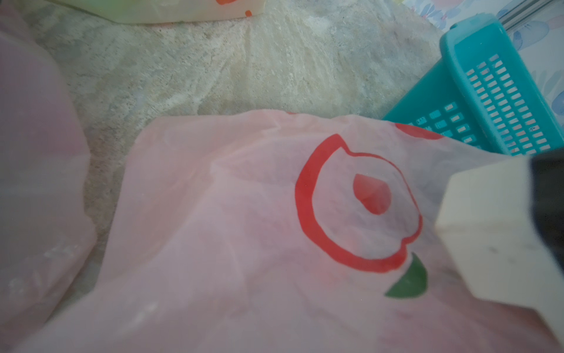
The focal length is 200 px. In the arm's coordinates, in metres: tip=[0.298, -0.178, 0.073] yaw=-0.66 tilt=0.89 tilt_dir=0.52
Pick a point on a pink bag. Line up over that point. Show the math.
Pink bag: pixel (48, 236)
Where the gripper would land: (244, 278)
Gap right in the image: about -0.102 m
Gap up in the image: about 0.024 m
Image right, in the arm's axes = (cos(yaw), sin(yaw)) = (cos(-0.66), sin(-0.66)) = (0.790, -0.613)
Image up, in the arm's axes = (-sin(yaw), cos(yaw)) = (0.613, 0.790)
Move = gap right * image right + gap up * image up = -0.102 * (0.790, -0.613) + 0.024 * (0.613, 0.790) = (-0.066, 0.081) m
Goal = tip + move = (0.298, -0.178) + (-0.066, 0.081) = (0.232, -0.097) m
Length of the move = sqrt((-0.066)^2 + 0.081^2) = 0.104 m
Lined up to begin with (within 0.02 m)? 0.104 >= 0.02, so no
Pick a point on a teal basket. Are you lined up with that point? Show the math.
Teal basket: pixel (476, 101)
Where the gripper would land: (244, 278)
Gap right in the image: about 0.147 m
Gap up in the image: about 0.120 m
Image right, in the arm's axes = (cos(yaw), sin(yaw)) = (cos(-0.66), sin(-0.66)) = (0.790, -0.613)
Image up, in the arm's axes = (-sin(yaw), cos(yaw)) = (0.613, 0.790)
Move = gap right * image right + gap up * image up = 0.147 * (0.790, -0.613) + 0.120 * (0.613, 0.790) = (0.190, 0.005) m
Goal = tip + move = (0.298, -0.178) + (0.190, 0.005) = (0.488, -0.173) m
Length of the move = sqrt(0.190^2 + 0.005^2) = 0.190 m
Lined up (within 0.02 m)? 0.190 >= 0.02, so no
